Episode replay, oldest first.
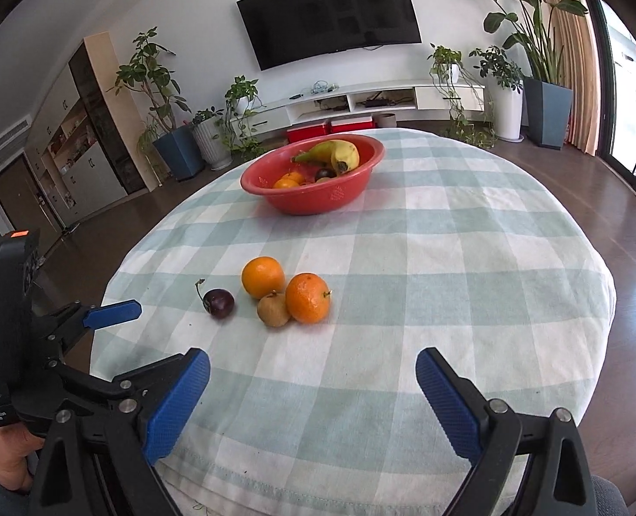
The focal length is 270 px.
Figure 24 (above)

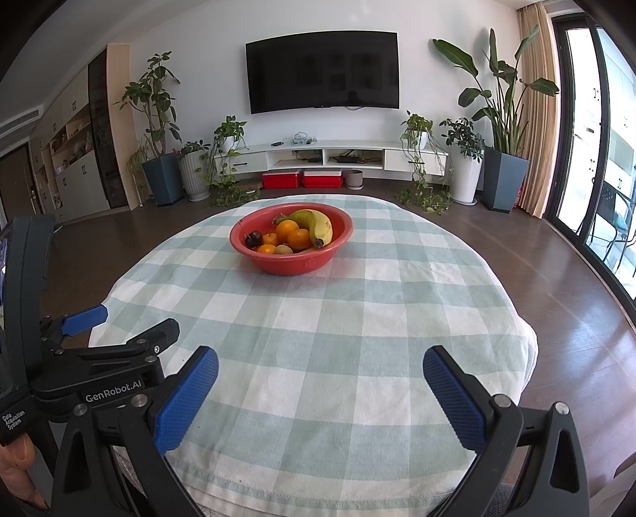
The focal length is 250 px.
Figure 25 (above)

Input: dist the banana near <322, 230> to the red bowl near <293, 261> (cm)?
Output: Around 5.5 cm
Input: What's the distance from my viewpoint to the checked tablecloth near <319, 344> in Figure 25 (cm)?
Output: Around 26.4 cm
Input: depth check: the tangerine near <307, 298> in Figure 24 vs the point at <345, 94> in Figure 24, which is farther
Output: The point at <345, 94> in Figure 24
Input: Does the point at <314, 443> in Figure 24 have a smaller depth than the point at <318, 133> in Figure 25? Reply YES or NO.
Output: YES
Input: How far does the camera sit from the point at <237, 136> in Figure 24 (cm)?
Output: Around 205.9 cm
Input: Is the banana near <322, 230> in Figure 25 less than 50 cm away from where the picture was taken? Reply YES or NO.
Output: YES
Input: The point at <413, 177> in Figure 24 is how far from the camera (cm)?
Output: Around 35.1 cm
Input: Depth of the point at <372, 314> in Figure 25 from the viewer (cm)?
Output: Around 29.7 cm
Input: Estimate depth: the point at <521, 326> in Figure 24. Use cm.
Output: Around 15.4 cm
